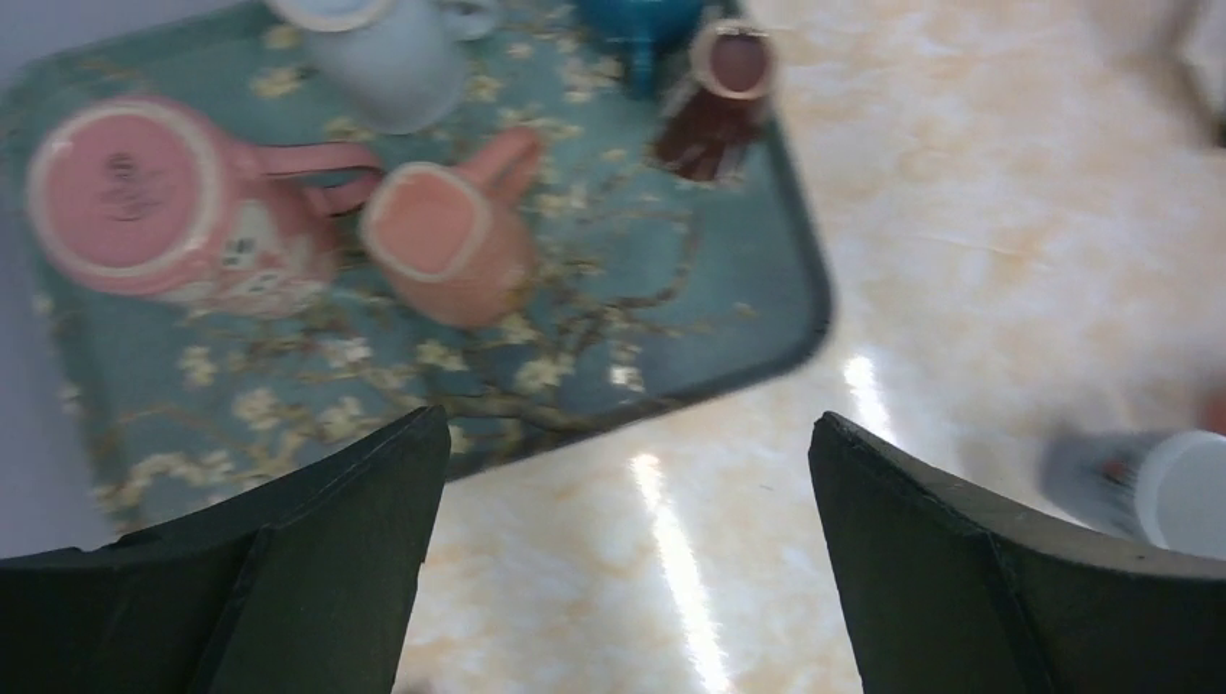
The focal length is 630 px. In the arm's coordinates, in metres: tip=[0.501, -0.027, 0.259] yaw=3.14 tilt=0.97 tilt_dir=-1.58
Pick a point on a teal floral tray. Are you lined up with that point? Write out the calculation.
Teal floral tray: pixel (636, 326)
Going straight down, the gripper lands at: (617, 416)
Offset right in the image ≈ 0.012 m
Offset up in the image ≈ 0.055 m
Image right, in the arm's axes = (cos(yaw), sin(yaw)) = (cos(3.14), sin(3.14)) = (-1.000, 0.002)
Image up, in the arm's axes = (-sin(yaw), cos(yaw)) = (-0.002, -1.000)
Move = offset right × image right + offset up × image up = 0.012 × (-1.000, 0.002) + 0.055 × (-0.002, -1.000) = (-0.012, -0.055) m
New position = tip + move = (0.501, -0.027) + (-0.012, -0.055) = (0.489, -0.082) m
Distance to move = √((-0.012)² + (-0.055)²) = 0.056 m
Lined up (within 0.02 m)? 0.056 ≥ 0.02, so no
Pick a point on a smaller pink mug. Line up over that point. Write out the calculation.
Smaller pink mug: pixel (441, 239)
Going straight down, the gripper lands at: (617, 416)
Offset right in the image ≈ -0.078 m
Offset up in the image ≈ 0.079 m
Image right, in the arm's axes = (cos(yaw), sin(yaw)) = (cos(3.14), sin(3.14)) = (-1.000, 0.002)
Image up, in the arm's axes = (-sin(yaw), cos(yaw)) = (-0.002, -1.000)
Move = offset right × image right + offset up × image up = -0.078 × (-1.000, 0.002) + 0.079 × (-0.002, -1.000) = (0.078, -0.079) m
New position = tip + move = (0.501, -0.027) + (0.078, -0.079) = (0.579, -0.106) m
Distance to move = √(0.078² + (-0.079)²) = 0.111 m
Already lined up (within 0.02 m)? 0.111 ≥ 0.02, so no
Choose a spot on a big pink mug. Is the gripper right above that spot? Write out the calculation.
Big pink mug: pixel (138, 194)
Going straight down, the gripper lands at: (617, 416)
Offset right in the image ≈ -0.205 m
Offset up in the image ≈ 0.095 m
Image right, in the arm's axes = (cos(yaw), sin(yaw)) = (cos(3.14), sin(3.14)) = (-1.000, 0.002)
Image up, in the arm's axes = (-sin(yaw), cos(yaw)) = (-0.002, -1.000)
Move = offset right × image right + offset up × image up = -0.205 × (-1.000, 0.002) + 0.095 × (-0.002, -1.000) = (0.205, -0.095) m
New position = tip + move = (0.501, -0.027) + (0.205, -0.095) = (0.706, -0.122) m
Distance to move = √(0.205² + (-0.095)²) = 0.226 m
Lined up (within 0.02 m)? 0.226 ≥ 0.02, so no
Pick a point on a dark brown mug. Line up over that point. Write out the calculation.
Dark brown mug: pixel (716, 93)
Going straight down, the gripper lands at: (617, 416)
Offset right in the image ≈ 0.048 m
Offset up in the image ≈ 0.158 m
Image right, in the arm's axes = (cos(yaw), sin(yaw)) = (cos(3.14), sin(3.14)) = (-1.000, 0.002)
Image up, in the arm's axes = (-sin(yaw), cos(yaw)) = (-0.002, -1.000)
Move = offset right × image right + offset up × image up = 0.048 × (-1.000, 0.002) + 0.158 × (-0.002, -1.000) = (-0.048, -0.158) m
New position = tip + move = (0.501, -0.027) + (-0.048, -0.158) = (0.453, -0.185) m
Distance to move = √((-0.048)² + (-0.158)²) = 0.165 m
Already lined up (within 0.02 m)? 0.165 ≥ 0.02, so no
